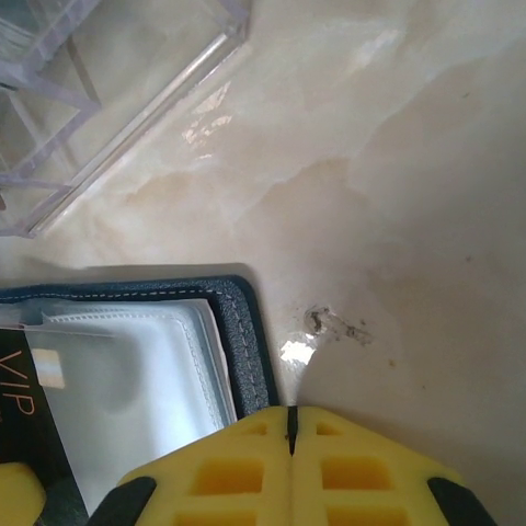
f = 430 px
The black card: how do the jaws need to move on all three axes to get there, in centimeters? Return JSON. Positive means right and up and forward.
=> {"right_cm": -8.1, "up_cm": -2.9, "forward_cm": 2.5}
